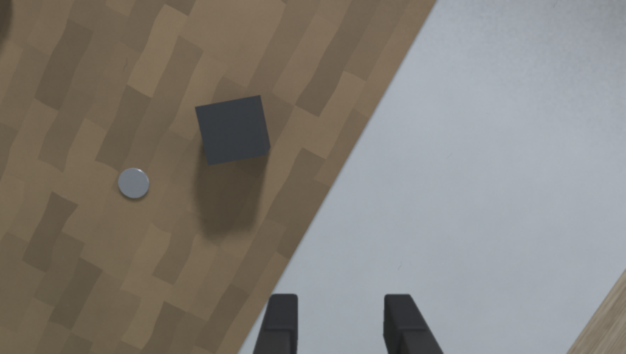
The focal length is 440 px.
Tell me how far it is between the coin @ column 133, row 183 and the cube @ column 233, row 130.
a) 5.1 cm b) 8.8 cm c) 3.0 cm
b
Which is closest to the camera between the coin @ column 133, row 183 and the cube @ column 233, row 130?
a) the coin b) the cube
b
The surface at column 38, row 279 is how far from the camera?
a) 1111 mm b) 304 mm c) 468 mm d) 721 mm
b
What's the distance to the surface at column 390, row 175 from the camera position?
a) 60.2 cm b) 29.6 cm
b
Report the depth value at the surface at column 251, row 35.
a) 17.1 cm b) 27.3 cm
b
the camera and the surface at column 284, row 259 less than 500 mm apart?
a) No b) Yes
b
